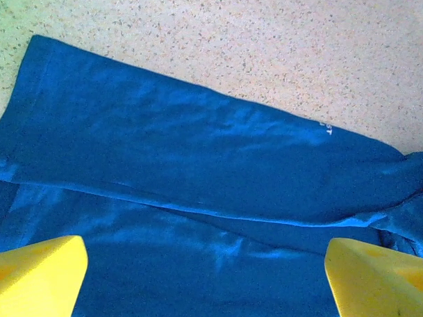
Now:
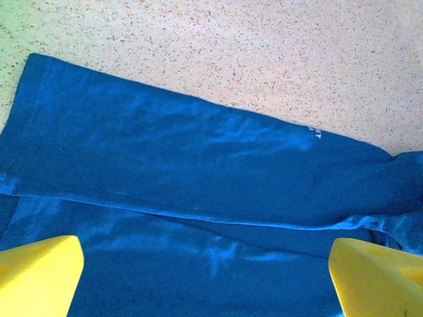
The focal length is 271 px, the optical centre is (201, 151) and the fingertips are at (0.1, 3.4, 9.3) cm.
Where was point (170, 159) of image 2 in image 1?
[176, 151]
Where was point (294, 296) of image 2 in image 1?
[299, 295]
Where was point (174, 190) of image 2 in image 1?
[179, 182]
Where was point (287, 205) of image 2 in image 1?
[294, 201]
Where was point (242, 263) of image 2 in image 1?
[246, 259]
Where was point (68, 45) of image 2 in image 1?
[73, 28]
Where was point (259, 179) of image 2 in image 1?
[267, 173]
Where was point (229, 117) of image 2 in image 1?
[238, 109]
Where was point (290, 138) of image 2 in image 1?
[300, 133]
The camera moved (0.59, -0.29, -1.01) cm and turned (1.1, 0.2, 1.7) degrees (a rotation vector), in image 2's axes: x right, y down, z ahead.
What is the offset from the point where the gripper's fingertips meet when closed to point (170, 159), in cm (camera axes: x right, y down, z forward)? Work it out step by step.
Match in image 1: (176, 151)
Lens distortion: small
With the camera's turn undone = (176, 151) rotated by (-1.1, -0.2, -1.7) degrees = (175, 157)
Shift in x = 175 - 170 = 5 px, too small to triangulate
Depth by eye ≈ 27.7 cm
Right of the camera = (x - centre x) × depth / focal length = (170 - 201) × 27.7 / 271 = -3.2 cm
Down from the camera = (y - centre y) × depth / focal length = (159 - 151) × 27.7 / 271 = 0.8 cm
From the fingertips = (right, down, depth) - fingertips = (-3.2, 0.8, 27.7) - (0.1, 3.4, 9.3) = (-3.3, -2.6, 18.4) cm
If I closed now, would that point be between the fingertips? no
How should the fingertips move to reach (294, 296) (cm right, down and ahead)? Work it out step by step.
Match in image 1: (299, 295)
Lens distortion: small
With the camera's turn undone = (299, 295) rotated by (-1.1, -0.2, -1.7) degrees = (303, 299)
Shift in x = 303 - 294 = 9 px, too small to triangulate
Depth by eye ≈ 28.8 cm
Right of the camera = (x - centre x) × depth / focal length = (294 - 201) × 28.8 / 271 = 9.9 cm
Down from the camera = (y - centre y) × depth / focal length = (296 - 151) × 28.8 / 271 = 15.4 cm
From the fingertips = (right, down, depth) - fingertips = (9.9, 15.4, 28.8) - (0.1, 3.4, 9.3) = (9.8, 12.0, 19.5) cm
If I closed now, would that point be between the fingertips? no
